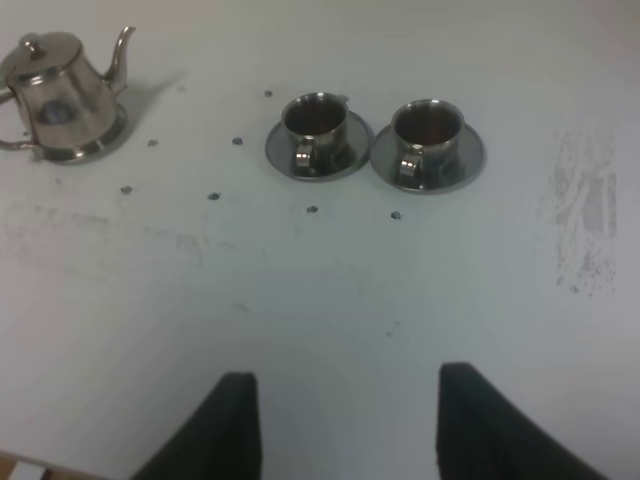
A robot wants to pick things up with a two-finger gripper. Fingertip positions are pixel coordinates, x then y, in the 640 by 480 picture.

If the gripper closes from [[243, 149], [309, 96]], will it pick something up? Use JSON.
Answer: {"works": false, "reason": "slips"}

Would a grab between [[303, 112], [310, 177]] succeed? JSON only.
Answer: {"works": true}

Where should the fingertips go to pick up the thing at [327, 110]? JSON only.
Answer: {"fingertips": [[267, 156], [365, 129]]}

